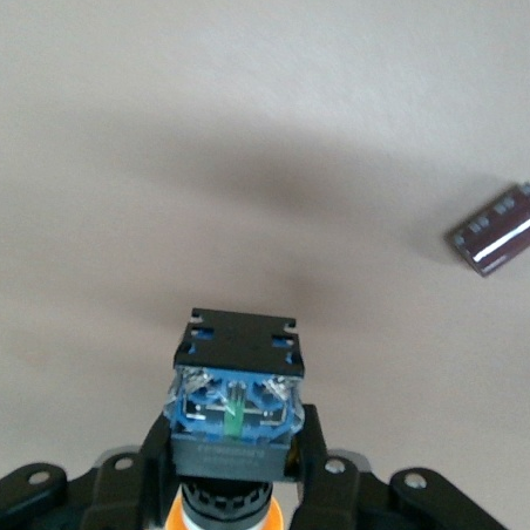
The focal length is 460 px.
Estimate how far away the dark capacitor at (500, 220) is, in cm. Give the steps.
Real size ~ 3.2 cm
Edges: (488, 203), (522, 250)
Size in pixels = sqrt((522 - 488)**2 + (250 - 203)**2) = 58 px
Distance from the camera = focal length * real size / size in pixels = 460 * 3.2 / 58 = 25.4 cm
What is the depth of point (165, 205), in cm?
27.9
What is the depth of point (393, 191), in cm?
26.7
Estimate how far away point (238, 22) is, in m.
0.25
